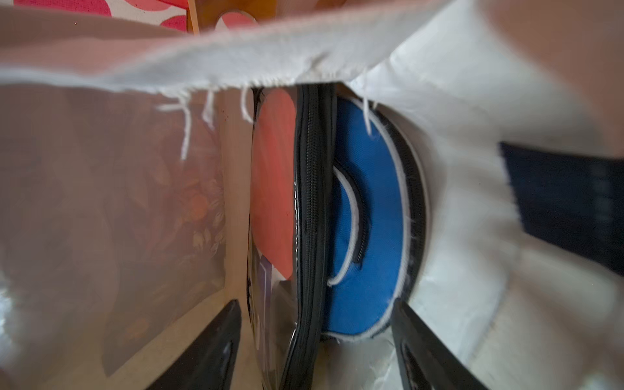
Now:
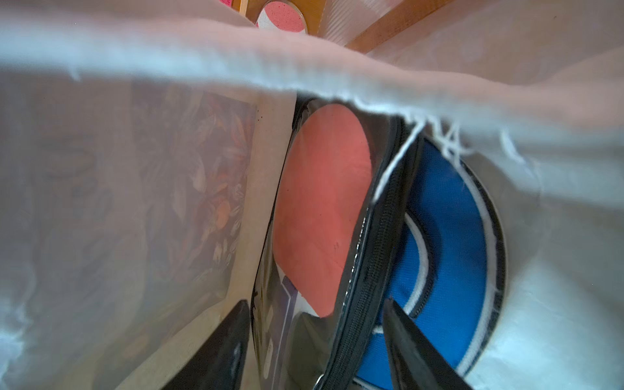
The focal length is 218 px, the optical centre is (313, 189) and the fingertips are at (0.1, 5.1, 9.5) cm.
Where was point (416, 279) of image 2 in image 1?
[351, 227]
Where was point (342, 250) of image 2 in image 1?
[290, 215]
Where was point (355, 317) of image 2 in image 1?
[306, 267]
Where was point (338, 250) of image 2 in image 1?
[288, 216]
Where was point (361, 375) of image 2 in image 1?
[334, 328]
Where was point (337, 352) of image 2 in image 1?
[301, 303]
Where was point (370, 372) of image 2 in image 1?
[339, 323]
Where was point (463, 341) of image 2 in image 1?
[394, 270]
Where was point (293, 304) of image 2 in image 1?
[270, 277]
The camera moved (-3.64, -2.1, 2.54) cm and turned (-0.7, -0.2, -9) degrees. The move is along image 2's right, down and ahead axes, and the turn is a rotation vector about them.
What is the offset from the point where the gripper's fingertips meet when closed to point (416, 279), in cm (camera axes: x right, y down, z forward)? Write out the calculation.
In image 1: (351, 227)
Lens distortion: small
Corrected for the turn = (351, 227) rotated by (0.7, 0.2, 9) degrees = (346, 230)
Disparity in x = 346 - 416 = -70 px
Pixels from centre = 346 - 313 = 33 px
Depth = (focal length × move right - pixels from centre × move ahead) / disparity = (218 × (-3.64) - 33 × 2.54) / (-70) = (-793.52 - 83.82) / (-70) = -877.34 / (-70) = 12.5 cm
Right of the camera ≈ 5.9 cm
Down from the camera ≈ 4.8 cm
From the fingertips = (right, down, depth) - fingertips = (5.9, 4.8, 12.5) - (0.1, 5.1, 9.5) = (5.8, -0.3, 3.0) cm
If I closed now, would that point be between the fingertips? no
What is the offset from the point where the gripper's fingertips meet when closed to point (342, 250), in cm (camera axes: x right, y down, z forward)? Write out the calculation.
In image 1: (290, 215)
Lens distortion: small
Corrected for the turn = (290, 215) rotated by (0.7, 0.2, 9) degrees = (287, 208)
Disparity in x = 287 - 342 = -55 px
Pixels from centre = 287 - 313 = -26 px
Depth = (focal length × move right - pixels from centre × move ahead) / disparity = (218 × (-3.64) - (-26) × 2.54) / (-55) = (-793.52 - (-66.04)) / (-55) = -727.48 / (-55) = 13.2 cm
Right of the camera ≈ 1.7 cm
Down from the camera ≈ 3.5 cm
From the fingertips = (right, down, depth) - fingertips = (1.7, 3.5, 13.2) - (0.1, 5.1, 9.5) = (1.6, -1.6, 3.7) cm
If I closed now, would that point be between the fingertips? no
